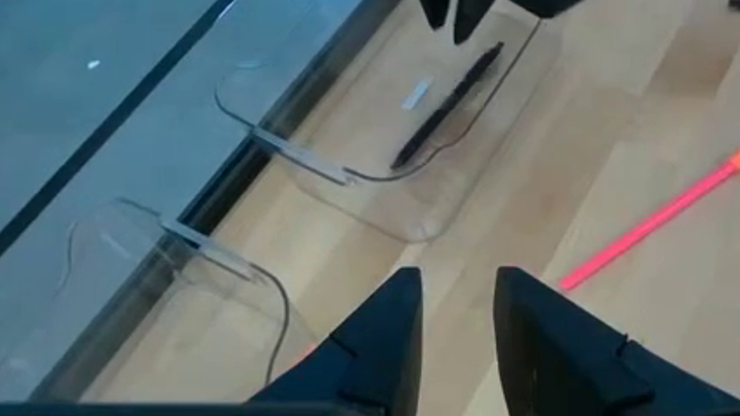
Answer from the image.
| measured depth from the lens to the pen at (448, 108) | 0.469 meters |
